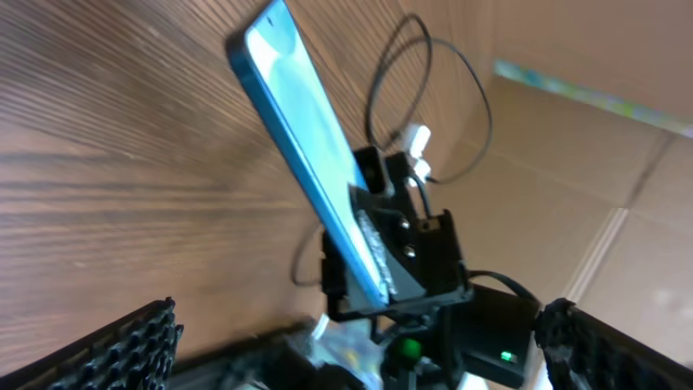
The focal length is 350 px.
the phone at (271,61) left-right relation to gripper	left
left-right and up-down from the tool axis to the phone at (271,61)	2.6 centimetres left / 6.0 centimetres up
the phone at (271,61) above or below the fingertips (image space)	above
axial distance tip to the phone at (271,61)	6.2 centimetres
